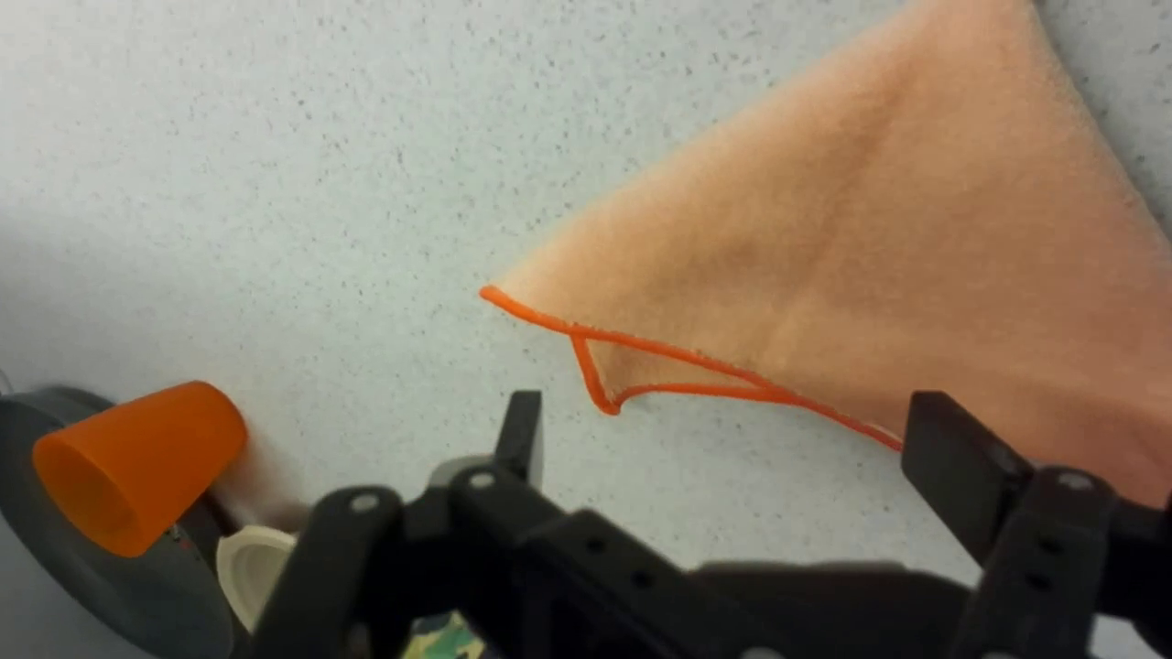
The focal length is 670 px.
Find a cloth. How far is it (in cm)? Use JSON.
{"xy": [825, 256], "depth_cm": 20.7}
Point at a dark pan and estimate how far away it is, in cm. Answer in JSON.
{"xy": [119, 596], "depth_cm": 53.3}
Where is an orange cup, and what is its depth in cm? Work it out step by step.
Location: (138, 466)
Edge pixels: (102, 412), (192, 504)
Apparent span = √((192 - 102)² + (504 - 412)²) = 129 px
True span ≈ 6.7 cm
Depth = focal length · true span / apparent span = 670 · 6.7 / 129 = 34.8 cm
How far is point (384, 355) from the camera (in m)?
0.327
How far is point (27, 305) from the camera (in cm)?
43.6
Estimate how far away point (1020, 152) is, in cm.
17.4
